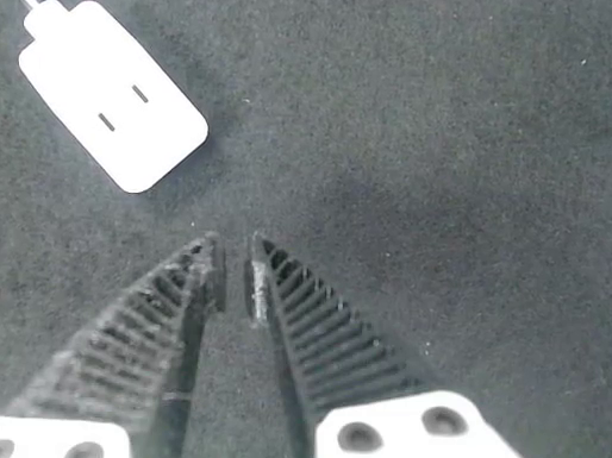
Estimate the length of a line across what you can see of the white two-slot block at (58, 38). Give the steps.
Physical size ≈ 2.9 cm
Edge pixels: (21, 72), (98, 3)
Apparent size = √((98 - 21)² + (72 - 3)²) = 103 px
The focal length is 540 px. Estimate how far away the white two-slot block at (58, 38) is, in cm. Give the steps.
Distance from the camera = focal length × physical size / apparent size = 540 × 2.9 / 103 = 15.2 cm
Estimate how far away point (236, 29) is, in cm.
17.2
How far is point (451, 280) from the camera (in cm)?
18.2
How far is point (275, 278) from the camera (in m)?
0.117
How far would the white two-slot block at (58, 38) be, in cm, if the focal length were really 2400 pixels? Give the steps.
Distance from the camera = focal length × physical size / apparent size = 2400 × 2.9 / 103 = 67.6 cm
